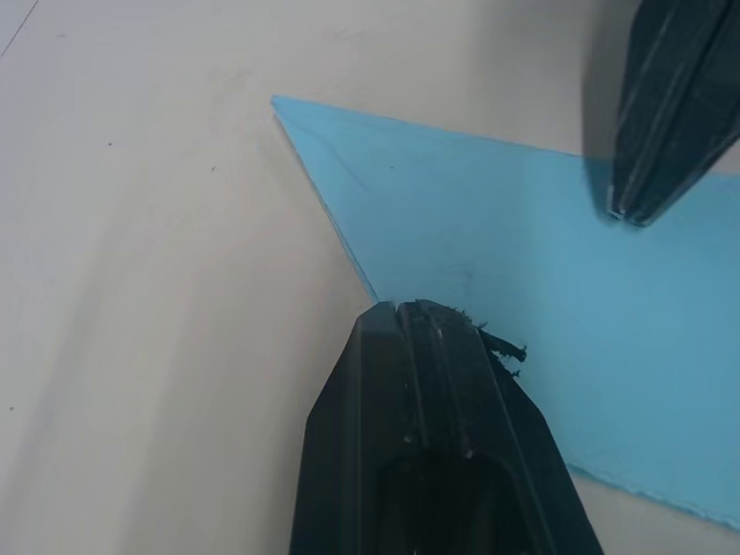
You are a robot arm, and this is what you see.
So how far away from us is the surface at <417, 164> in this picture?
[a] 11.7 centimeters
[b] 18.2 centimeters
a
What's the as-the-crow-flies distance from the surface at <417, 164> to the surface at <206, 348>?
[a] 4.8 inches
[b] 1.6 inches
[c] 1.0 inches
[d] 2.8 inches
d
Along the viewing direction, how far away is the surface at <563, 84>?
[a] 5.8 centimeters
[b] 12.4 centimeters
b
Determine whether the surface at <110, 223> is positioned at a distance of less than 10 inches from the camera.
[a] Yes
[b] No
a
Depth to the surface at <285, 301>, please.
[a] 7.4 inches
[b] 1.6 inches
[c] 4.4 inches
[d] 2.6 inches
c
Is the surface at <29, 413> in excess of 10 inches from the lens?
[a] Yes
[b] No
b
